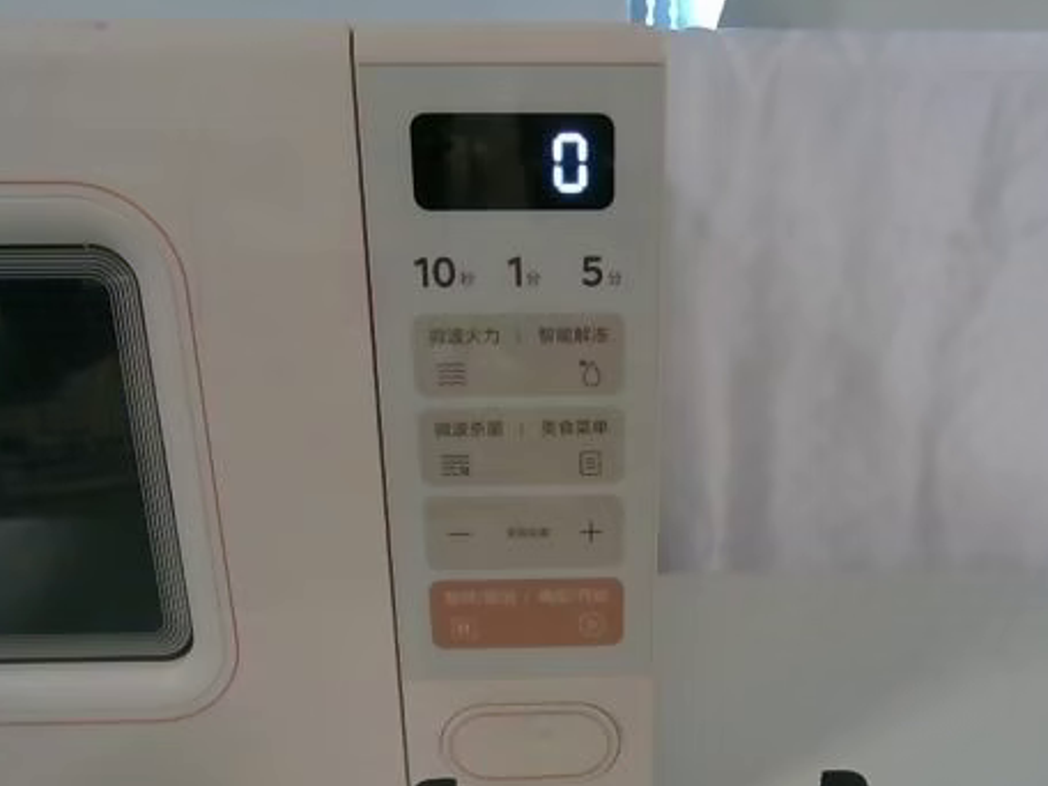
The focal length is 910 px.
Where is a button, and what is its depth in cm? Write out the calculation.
Pixel: (532, 741)
Endpoints: (442, 741), (619, 741)
Size in the image = 619 - 442 = 177 px
Physical size ≈ 5.7 cm
Distance from the camera = focal length · physical size / size in the image = 910 · 5.7 / 177 = 29.3 cm
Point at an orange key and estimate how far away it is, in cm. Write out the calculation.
Pixel: (532, 617)
Endpoints: (430, 615), (623, 611)
Size in the image = √((623 - 430)² + (615 - 611)²) = 193 px
Physical size ≈ 5.9 cm
Distance from the camera = focal length · physical size / size in the image = 910 · 5.9 / 193 = 27.8 cm
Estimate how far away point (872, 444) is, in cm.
59.6
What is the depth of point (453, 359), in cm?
25.1
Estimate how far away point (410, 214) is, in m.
0.238
